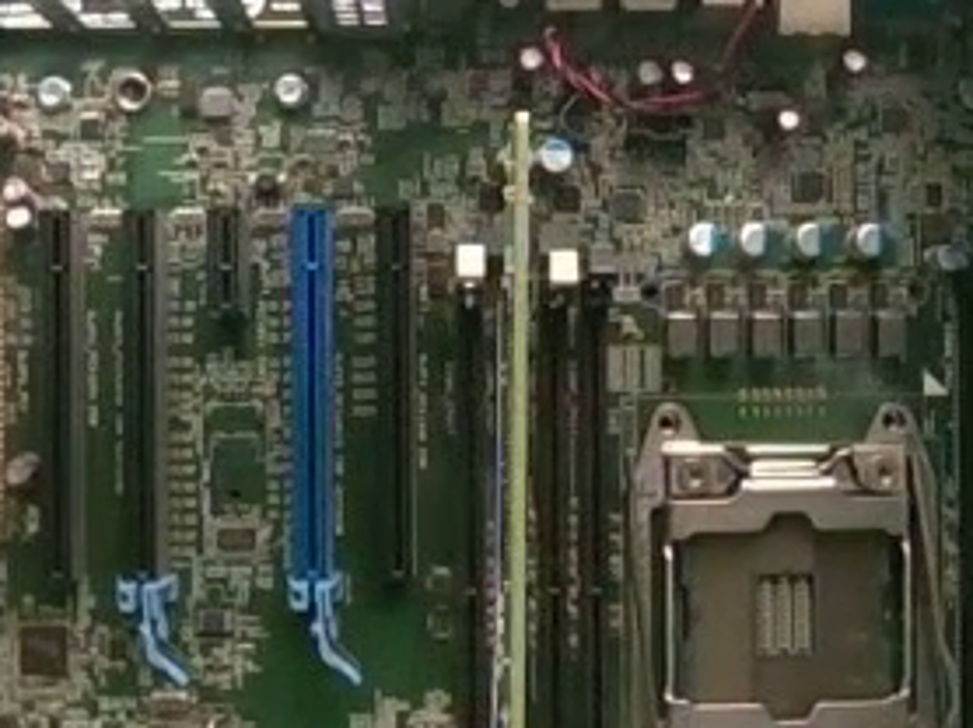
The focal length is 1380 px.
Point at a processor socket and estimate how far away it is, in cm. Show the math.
Location: (785, 558)
Endpoints: (635, 612), (932, 612)
Size in pixels = 932 - 635 = 297 px
Real size ~ 7.4 cm
Depth = focal length * real size / size in pixels = 1380 * 7.4 / 297 = 34.4 cm
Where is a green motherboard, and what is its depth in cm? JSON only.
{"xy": [764, 267], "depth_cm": 34.3}
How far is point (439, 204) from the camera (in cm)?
34.3
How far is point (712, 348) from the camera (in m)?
0.338
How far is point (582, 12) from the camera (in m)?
0.340
